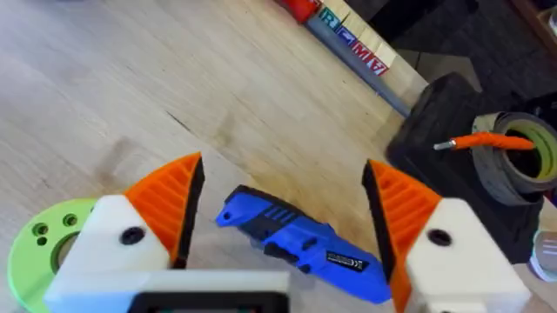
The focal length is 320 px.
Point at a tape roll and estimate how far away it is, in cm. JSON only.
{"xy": [513, 156], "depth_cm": 42.0}
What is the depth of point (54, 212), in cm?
24.5
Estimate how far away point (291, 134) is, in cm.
38.0
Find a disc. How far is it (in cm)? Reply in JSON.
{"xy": [43, 248], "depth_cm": 23.6}
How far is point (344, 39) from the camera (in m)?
0.44
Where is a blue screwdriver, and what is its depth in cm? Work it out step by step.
Position in the image: (299, 243)
Edges: (297, 268), (321, 222)
Size in the image = sqrt((321 - 297)^2 + (268 - 222)^2) = 52 px
Physical size: about 5.0 cm
Depth = focal length * physical size / size in the image = 320 * 5.0 / 52 = 30.8 cm
